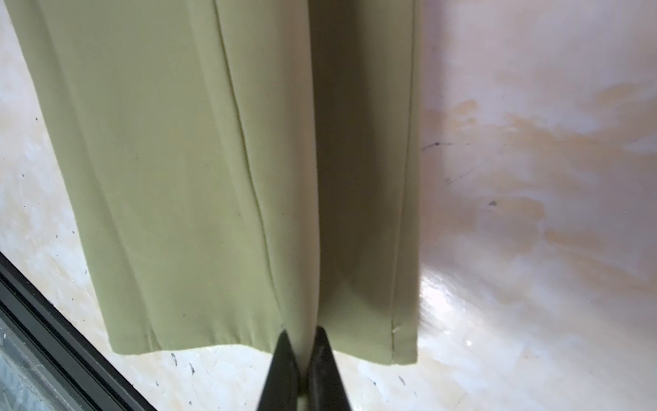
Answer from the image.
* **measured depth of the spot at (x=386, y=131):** 4.3in
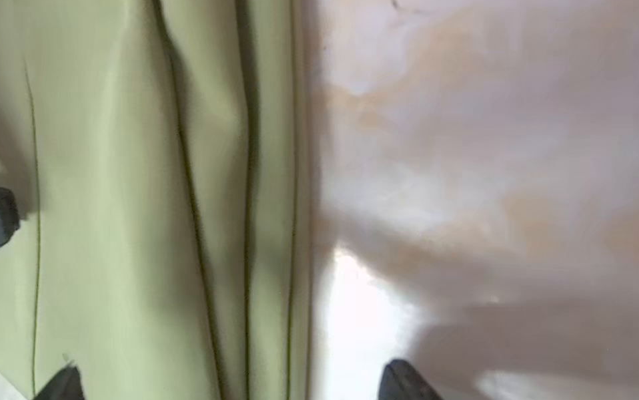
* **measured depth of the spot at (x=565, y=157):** 3.3in
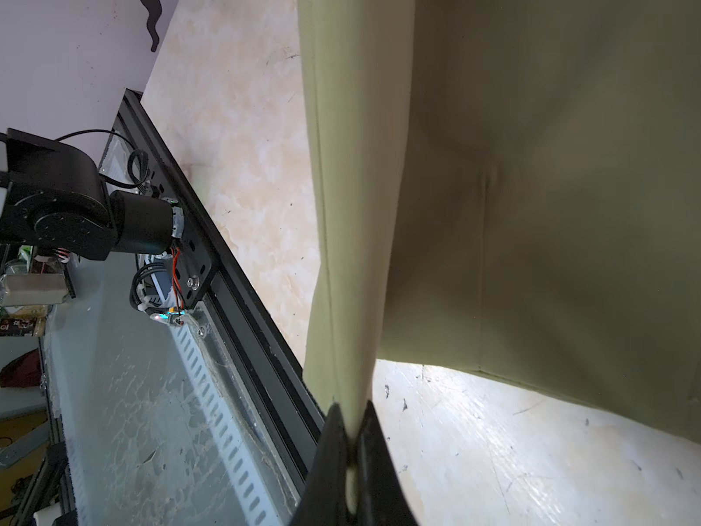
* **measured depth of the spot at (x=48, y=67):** 18.1in
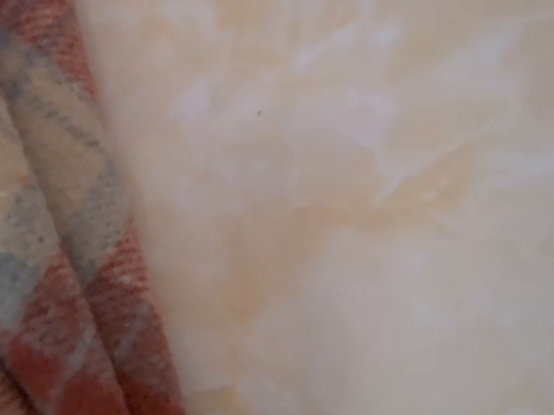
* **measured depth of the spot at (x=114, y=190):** 3.6in
